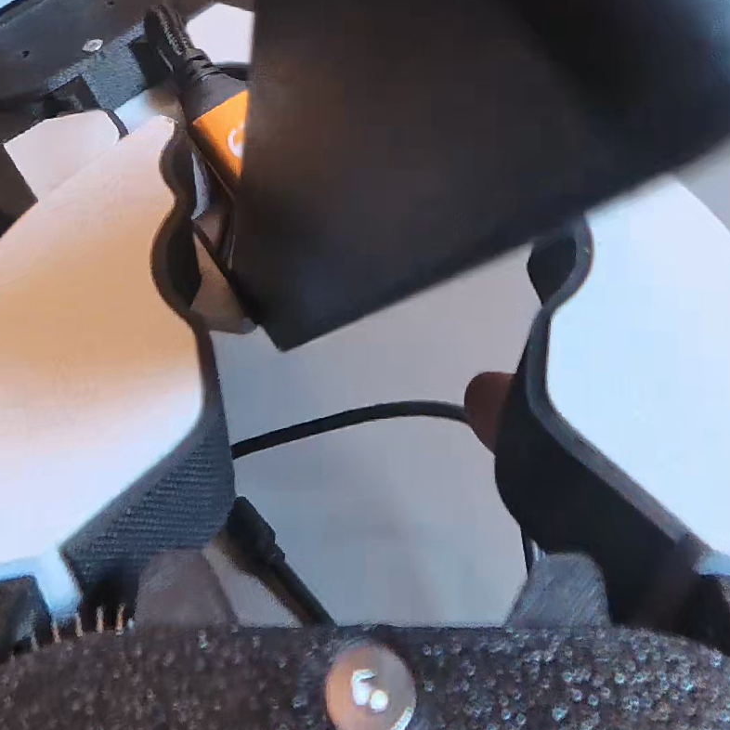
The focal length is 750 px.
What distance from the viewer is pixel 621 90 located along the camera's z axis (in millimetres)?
38

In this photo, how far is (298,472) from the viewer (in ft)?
0.949

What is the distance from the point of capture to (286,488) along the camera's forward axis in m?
0.287

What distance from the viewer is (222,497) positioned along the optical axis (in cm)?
8.4

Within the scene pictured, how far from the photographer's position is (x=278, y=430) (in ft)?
0.998

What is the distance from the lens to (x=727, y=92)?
3.5 centimetres

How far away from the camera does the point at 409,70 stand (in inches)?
2.13

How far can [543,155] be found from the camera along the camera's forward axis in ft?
0.158

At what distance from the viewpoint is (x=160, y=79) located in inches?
8.65
